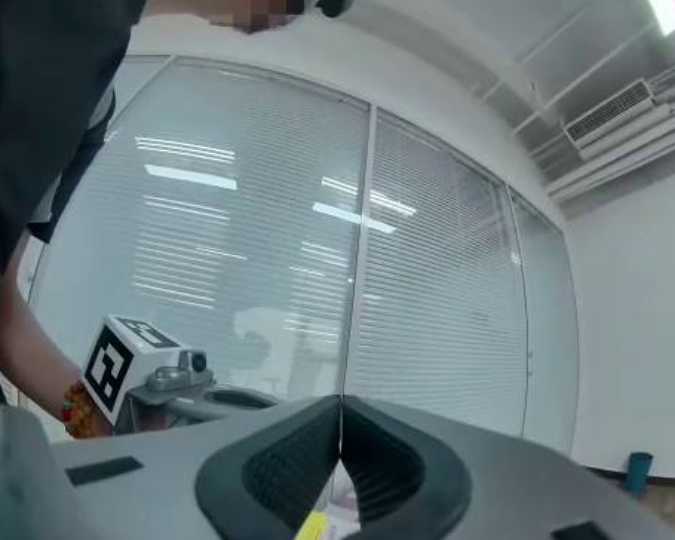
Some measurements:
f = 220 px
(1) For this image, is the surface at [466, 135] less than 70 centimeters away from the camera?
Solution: no
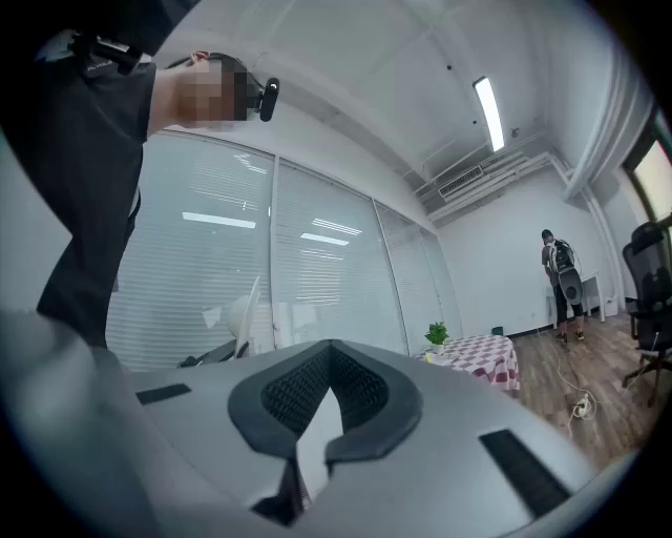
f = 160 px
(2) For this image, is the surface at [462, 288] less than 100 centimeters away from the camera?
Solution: no
